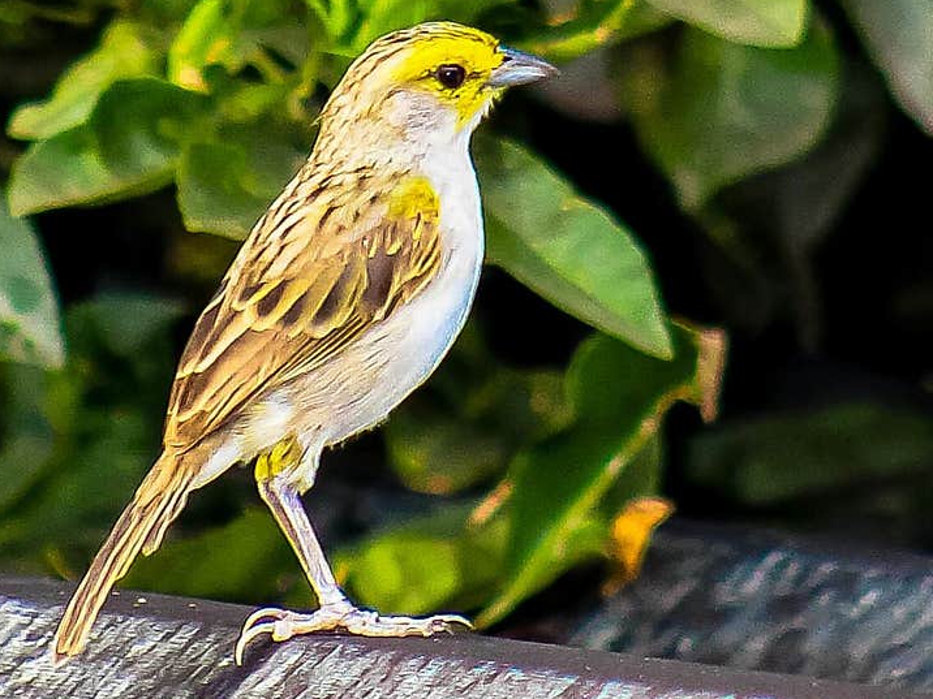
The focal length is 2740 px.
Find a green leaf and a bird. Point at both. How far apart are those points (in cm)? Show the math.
Green leaf: pixel (596, 453), depth ≈ 49.0 cm
Bird: pixel (330, 316), depth ≈ 41.1 cm
Offset in the image plane ≈ 5.2 cm
Depth offset = 49.0 − 41.1 = 7.9 cm
Straight-line distance = √(offset in the image plane² + depth offset²) = √(5.2² + 7.9²) = 9.5 cm
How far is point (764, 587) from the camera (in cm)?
50.1
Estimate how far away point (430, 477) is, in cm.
55.5
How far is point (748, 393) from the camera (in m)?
0.620
